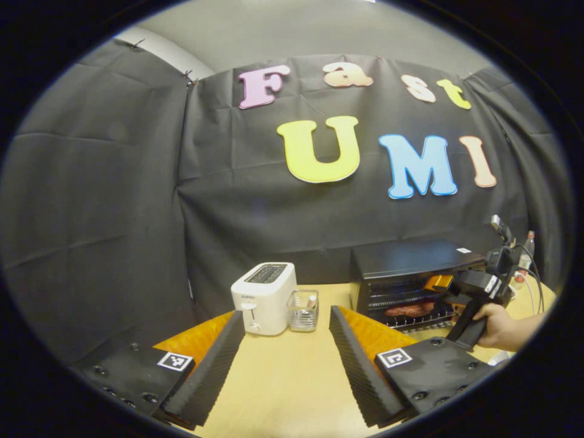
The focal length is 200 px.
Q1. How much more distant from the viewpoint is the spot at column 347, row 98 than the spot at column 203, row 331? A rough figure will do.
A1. 66 cm

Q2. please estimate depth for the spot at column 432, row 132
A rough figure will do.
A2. 68 cm

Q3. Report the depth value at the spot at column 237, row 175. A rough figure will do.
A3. 83 cm

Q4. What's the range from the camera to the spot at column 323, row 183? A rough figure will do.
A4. 78 cm

